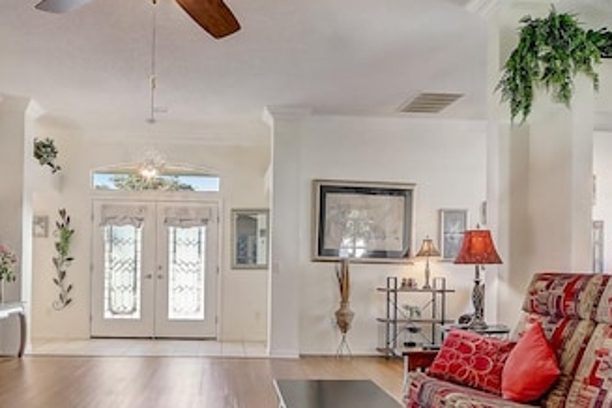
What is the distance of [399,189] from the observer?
741 cm

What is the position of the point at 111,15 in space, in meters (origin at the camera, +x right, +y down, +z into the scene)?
(-1.43, -1.36, 4.27)

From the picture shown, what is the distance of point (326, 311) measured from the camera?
23.2ft

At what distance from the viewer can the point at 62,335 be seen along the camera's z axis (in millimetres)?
7616

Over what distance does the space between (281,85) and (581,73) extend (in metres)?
2.88

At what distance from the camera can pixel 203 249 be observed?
806 cm

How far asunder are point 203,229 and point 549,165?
5.13 m

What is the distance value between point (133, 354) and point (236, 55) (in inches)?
141

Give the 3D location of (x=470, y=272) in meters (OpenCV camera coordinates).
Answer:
(2.03, 0.88, 7.43)

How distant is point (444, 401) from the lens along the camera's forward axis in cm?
278

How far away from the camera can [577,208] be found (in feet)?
12.8

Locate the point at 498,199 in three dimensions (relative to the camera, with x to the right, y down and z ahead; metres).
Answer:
(1.26, -0.01, 4.02)

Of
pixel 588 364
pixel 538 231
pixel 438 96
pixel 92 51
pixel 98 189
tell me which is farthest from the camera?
pixel 98 189

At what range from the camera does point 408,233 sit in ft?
24.1

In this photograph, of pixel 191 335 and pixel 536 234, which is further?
pixel 191 335

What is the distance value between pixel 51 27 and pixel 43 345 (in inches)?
168

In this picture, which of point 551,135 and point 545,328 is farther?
point 551,135

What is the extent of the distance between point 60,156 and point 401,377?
17.3 feet

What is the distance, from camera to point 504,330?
3848 mm

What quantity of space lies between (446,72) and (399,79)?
44 cm

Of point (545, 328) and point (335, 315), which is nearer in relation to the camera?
point (545, 328)

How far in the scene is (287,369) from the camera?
19.4ft

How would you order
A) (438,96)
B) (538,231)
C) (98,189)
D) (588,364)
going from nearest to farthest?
(588,364) → (538,231) → (438,96) → (98,189)
